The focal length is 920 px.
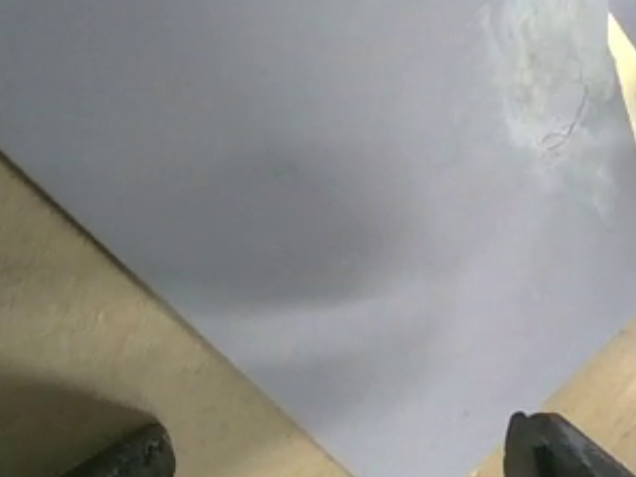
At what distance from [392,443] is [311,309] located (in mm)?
61

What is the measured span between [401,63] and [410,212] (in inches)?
1.20

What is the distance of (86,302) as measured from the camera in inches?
4.84

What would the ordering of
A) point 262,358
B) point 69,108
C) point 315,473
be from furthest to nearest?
point 315,473 → point 262,358 → point 69,108

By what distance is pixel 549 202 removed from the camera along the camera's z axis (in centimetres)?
17.8

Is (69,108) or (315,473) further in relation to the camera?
(315,473)

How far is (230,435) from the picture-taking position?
0.530 ft

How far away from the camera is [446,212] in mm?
160

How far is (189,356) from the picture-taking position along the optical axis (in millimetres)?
142

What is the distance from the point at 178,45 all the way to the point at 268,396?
7.3cm

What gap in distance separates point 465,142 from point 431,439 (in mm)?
90

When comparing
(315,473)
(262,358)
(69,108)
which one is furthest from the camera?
(315,473)

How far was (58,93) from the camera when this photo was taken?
0.102 m

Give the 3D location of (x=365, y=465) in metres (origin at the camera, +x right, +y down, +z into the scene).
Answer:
(0.011, 0.050, 0.201)

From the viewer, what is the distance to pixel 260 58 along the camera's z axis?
11.6 cm

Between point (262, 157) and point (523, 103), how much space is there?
0.169ft

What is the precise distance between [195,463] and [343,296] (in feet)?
0.127

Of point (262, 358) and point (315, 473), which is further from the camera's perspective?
point (315, 473)

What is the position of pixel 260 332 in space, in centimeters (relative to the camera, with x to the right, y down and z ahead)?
(-0.9, 1.5, 14.9)

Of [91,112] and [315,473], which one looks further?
[315,473]

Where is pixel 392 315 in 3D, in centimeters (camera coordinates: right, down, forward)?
(1.4, 1.4, 17.1)

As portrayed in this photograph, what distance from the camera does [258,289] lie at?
14.3 cm

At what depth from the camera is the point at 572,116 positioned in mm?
165
